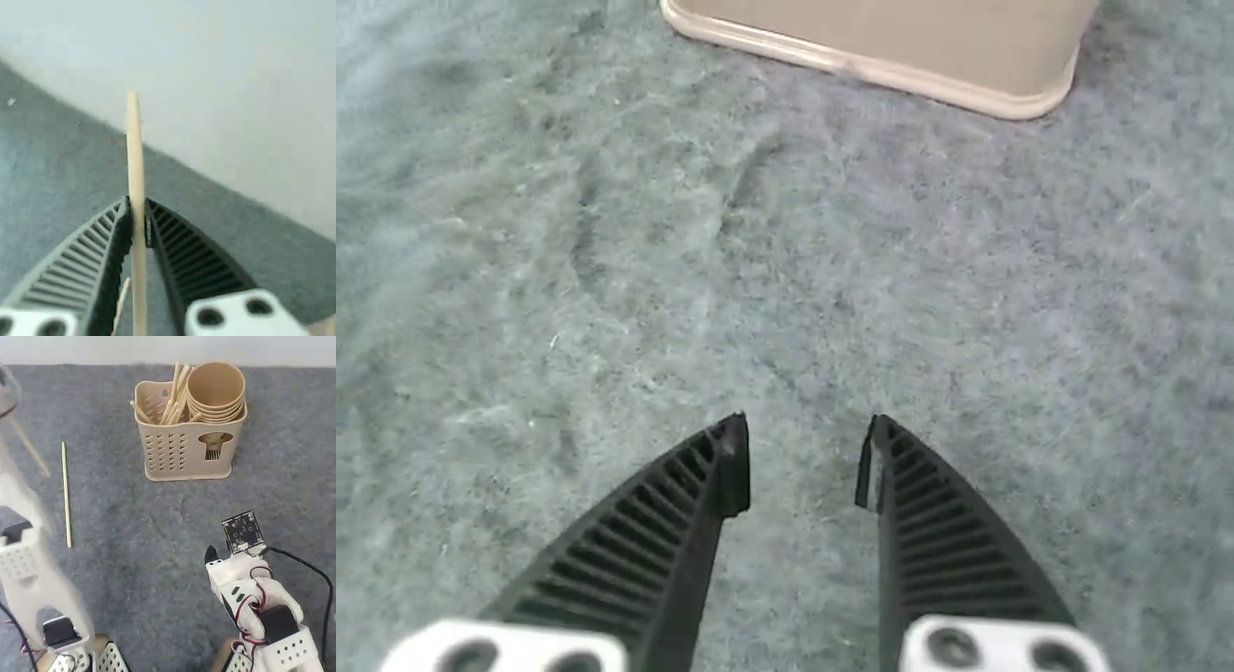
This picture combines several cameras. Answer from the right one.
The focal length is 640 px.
**distance the spot at column 371, row 134 and the basket seen at column 896, row 43
Round it.**
The vector from the spot at column 371, row 134 to the basket seen at column 896, row 43 has a length of 0.18 m.

**distance the spot at column 838, row 454 and the spot at column 833, row 144
Round it.**
The vector from the spot at column 838, row 454 to the spot at column 833, row 144 has a length of 0.10 m.

**distance the spot at column 1096, row 483 and the spot at column 790, row 519
Round it.**
The vector from the spot at column 1096, row 483 to the spot at column 790, row 519 has a length of 0.08 m.

**distance the spot at column 460, row 106 and the spot at column 656, row 534
Round it.**
The vector from the spot at column 460, row 106 to the spot at column 656, row 534 has a length of 0.18 m.

